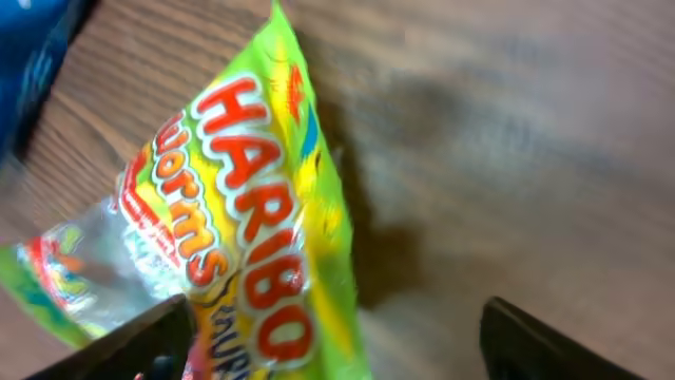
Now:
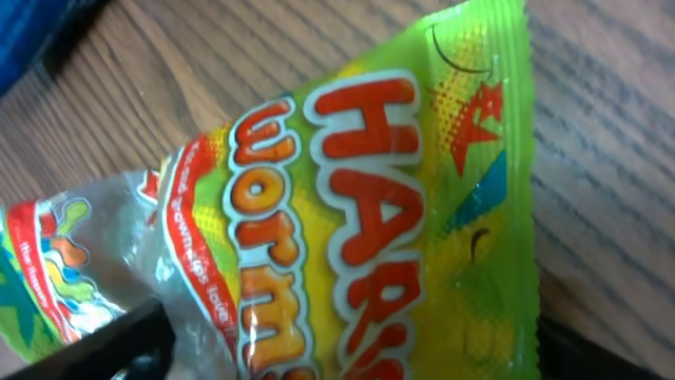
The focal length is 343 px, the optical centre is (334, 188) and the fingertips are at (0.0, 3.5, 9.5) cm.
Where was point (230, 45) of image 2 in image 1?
[134, 106]
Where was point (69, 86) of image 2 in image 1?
[35, 164]
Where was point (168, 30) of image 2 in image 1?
[90, 106]
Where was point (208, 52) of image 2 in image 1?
[121, 114]
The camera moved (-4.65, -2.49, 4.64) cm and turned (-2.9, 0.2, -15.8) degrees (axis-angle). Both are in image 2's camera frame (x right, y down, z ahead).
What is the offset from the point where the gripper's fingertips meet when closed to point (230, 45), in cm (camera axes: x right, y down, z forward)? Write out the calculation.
In image 1: (134, 106)
Lens distortion: small
With the camera's turn undone = (134, 106) rotated by (2.9, -0.2, 15.8) degrees = (162, 35)
Shift in x = 162 − 230 = -68 px
Pixels from centre = 162 − 334 = -172 px
Depth = (focal length × move right − pixels from centre × move ahead) ÷ shift = (343 × (-4.65) − (-172) × 4.64) ÷ (-68) = (-1594.95 − (-798.08)) ÷ (-68) = -796.87 ÷ (-68) = 11.7 cm
Right of the camera = (x − centre x) × depth ÷ focal length = (230 − 334) × 11.7 ÷ 343 = -3.5 cm
Down from the camera = (y − centre y) × depth ÷ focal length = (45 − 188) × 11.7 ÷ 343 = -4.9 cm
From the fingertips = (right, down, depth) − fingertips = (-3.5, -4.9, 11.7) − (0.0, 3.5, 9.5) = (-3.5, -8.4, 2.2) cm
If I closed now, would that point be between the fingertips? no
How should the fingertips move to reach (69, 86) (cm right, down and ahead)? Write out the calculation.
In image 1: (35, 164)
Lens distortion: small
With the camera's turn undone = (35, 164) rotated by (2.9, -0.2, 15.8) degrees = (50, 65)
Shift in y = 65 − 86 = -21 px
Pixels from centre = 65 − 188 = -123 px
Depth = (focal length × move down − pixels from centre × move ahead) ÷ shift = (343 × (-2.49) − (-123) × 4.64) ÷ (-21) = (-854.07 − (-570.72)) ÷ (-21) = -283.35 ÷ (-21) = 13.5 cm
Right of the camera ≈ -10.6 cm
Down from the camera ≈ -4.1 cm
From the fingertips = (right, down, depth) − fingertips = (-10.6, -4.1, 13.5) − (0.0, 3.5, 9.5) = (-10.6, -7.6, 4.0) cm
If I closed now, would that point be between the fingertips? no
